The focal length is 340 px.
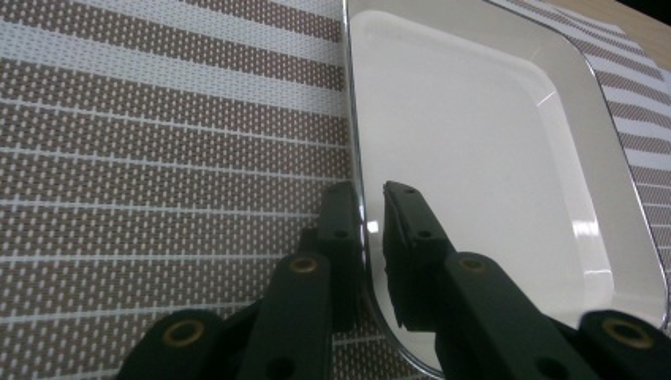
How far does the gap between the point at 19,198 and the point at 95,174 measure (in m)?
0.02

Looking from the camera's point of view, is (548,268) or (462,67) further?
(462,67)

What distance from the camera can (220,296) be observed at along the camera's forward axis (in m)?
0.09

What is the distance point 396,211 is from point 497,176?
0.292 ft

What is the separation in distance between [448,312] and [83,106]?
0.338ft

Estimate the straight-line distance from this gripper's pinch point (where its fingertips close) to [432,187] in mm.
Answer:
30

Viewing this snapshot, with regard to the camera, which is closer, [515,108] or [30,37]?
[30,37]

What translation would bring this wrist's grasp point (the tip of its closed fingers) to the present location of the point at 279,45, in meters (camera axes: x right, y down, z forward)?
(-0.030, -0.059, 0.009)

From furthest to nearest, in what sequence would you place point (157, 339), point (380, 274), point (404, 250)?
point (380, 274)
point (404, 250)
point (157, 339)

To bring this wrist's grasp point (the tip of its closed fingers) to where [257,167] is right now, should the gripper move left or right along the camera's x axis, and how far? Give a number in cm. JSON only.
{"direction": "left", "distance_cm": 3.4}

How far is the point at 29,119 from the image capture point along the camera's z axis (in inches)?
3.34

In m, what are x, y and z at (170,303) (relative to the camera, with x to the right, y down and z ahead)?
(-0.041, 0.028, 0.085)

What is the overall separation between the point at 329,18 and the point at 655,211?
21.9 cm

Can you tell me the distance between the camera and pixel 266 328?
0.172 ft

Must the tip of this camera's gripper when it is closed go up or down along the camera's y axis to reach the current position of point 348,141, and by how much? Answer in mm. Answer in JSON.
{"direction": "up", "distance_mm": 25}

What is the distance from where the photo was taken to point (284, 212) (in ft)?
0.34

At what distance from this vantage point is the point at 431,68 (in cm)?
15.8

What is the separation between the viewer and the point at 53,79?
0.09 m

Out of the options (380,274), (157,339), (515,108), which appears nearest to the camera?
(157,339)

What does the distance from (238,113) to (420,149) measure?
0.07 m

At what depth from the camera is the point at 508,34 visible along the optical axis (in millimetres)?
177

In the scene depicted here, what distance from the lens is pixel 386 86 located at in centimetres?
14.0

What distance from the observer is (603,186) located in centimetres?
17.0

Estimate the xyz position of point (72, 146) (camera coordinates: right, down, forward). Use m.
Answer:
(-0.067, -0.011, 0.087)

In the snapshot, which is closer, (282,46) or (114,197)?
(114,197)

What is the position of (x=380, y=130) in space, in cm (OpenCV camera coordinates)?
(1.6, -2.1, 12.4)
